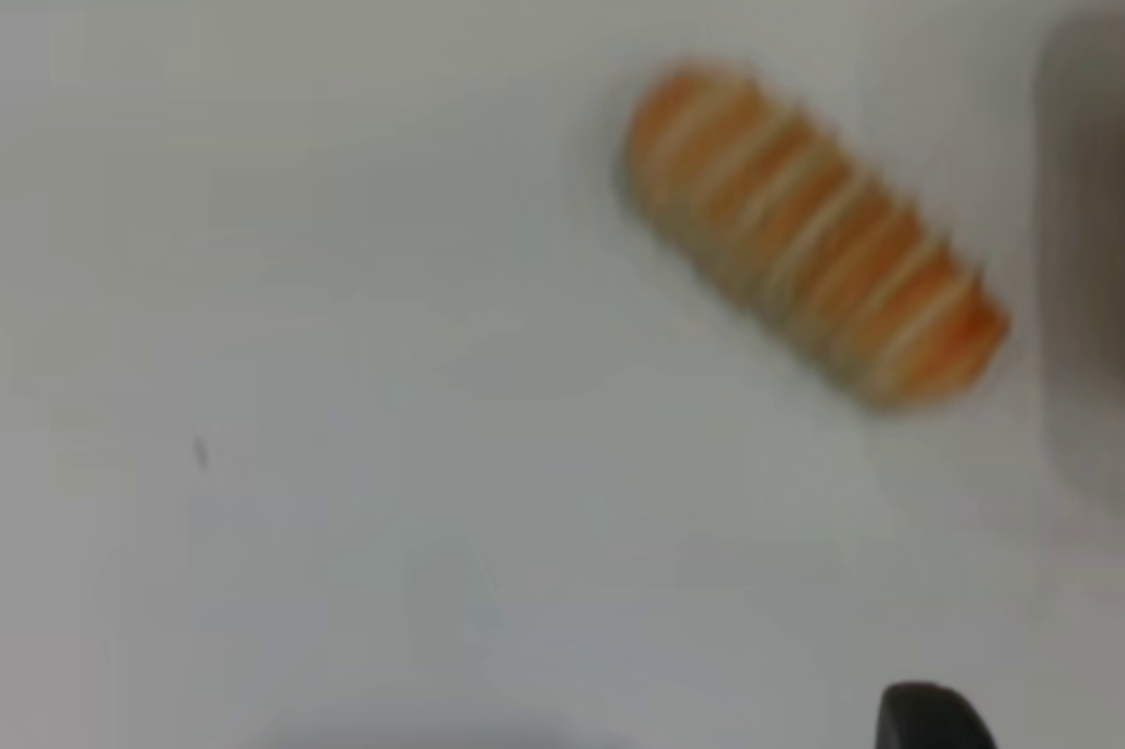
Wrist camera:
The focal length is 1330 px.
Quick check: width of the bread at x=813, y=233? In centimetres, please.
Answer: 6.2 centimetres
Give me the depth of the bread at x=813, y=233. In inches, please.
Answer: 16.9 inches
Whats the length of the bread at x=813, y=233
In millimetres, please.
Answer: 144 millimetres
